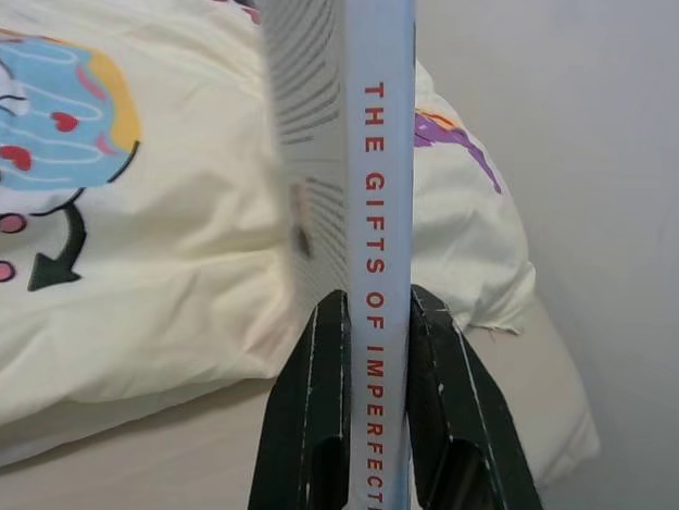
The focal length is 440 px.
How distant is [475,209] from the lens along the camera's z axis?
36.0 cm

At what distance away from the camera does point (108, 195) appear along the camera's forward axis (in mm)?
233

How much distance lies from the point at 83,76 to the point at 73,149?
0.05 m

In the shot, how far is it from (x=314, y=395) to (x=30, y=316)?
0.594ft

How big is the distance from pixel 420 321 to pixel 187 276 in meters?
0.18

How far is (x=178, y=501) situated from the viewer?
8.71 inches

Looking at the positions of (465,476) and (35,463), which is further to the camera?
(35,463)

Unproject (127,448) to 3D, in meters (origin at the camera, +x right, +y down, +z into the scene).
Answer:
(-0.105, 0.096, 0.222)

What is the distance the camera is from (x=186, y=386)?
0.22 meters

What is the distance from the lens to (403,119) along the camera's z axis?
0.265ft

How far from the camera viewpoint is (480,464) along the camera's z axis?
2.51 inches

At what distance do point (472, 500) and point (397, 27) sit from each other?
0.07 meters

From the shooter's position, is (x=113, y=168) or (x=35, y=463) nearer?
(x=35, y=463)

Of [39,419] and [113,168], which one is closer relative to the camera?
[39,419]

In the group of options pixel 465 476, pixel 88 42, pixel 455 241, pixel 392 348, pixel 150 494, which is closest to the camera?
pixel 465 476

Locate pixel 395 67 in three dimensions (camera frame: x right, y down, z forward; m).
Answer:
(0.010, -0.032, 0.077)

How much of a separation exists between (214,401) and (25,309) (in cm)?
10.5

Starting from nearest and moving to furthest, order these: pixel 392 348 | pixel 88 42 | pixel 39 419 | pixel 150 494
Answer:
pixel 392 348
pixel 39 419
pixel 150 494
pixel 88 42

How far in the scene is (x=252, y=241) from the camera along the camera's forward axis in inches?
10.62

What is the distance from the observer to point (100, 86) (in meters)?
0.26

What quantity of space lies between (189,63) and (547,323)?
1.348 ft

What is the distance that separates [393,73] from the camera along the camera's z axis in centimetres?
7.8

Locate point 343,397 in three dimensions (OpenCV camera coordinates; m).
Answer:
(0.001, 0.023, 0.073)
